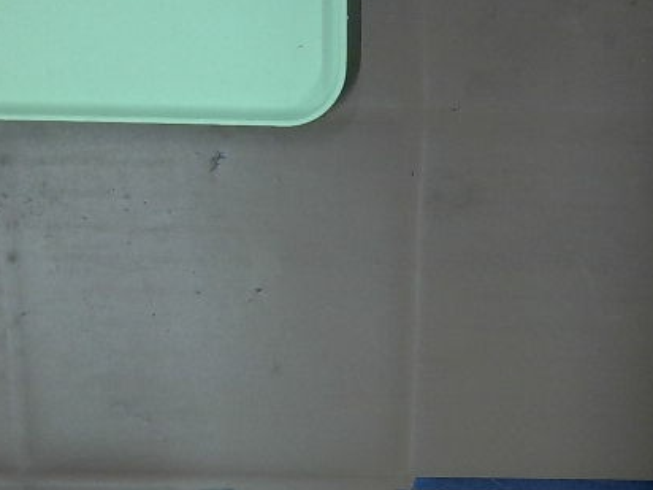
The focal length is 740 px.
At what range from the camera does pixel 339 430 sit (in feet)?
1.54

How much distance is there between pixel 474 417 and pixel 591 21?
9.84 inches

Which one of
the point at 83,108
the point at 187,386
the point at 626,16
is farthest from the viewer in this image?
the point at 187,386

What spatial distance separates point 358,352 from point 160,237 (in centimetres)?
13.9

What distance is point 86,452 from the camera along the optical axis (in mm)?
485

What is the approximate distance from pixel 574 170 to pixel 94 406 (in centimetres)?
33.0

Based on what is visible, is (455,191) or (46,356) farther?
(46,356)

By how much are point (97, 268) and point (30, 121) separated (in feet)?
0.30

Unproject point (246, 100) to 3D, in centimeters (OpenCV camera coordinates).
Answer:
(-4.6, -8.3, 43.0)

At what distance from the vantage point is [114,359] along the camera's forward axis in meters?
0.47

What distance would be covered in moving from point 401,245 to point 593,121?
0.13m

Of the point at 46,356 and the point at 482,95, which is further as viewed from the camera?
the point at 46,356

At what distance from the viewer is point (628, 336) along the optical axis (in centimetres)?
44.1

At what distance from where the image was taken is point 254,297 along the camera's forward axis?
455mm

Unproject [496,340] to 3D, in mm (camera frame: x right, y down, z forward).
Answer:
(105, 59, 449)

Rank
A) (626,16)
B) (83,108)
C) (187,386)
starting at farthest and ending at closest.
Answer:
(187,386), (83,108), (626,16)

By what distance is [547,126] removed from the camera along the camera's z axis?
0.42 metres

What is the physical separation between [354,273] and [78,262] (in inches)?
6.52

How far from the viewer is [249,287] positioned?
0.45 meters

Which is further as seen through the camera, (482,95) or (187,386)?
(187,386)

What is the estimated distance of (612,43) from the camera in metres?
0.41

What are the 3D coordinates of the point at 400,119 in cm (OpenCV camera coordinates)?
(4.3, -7.3, 42.6)

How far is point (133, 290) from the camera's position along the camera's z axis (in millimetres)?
460
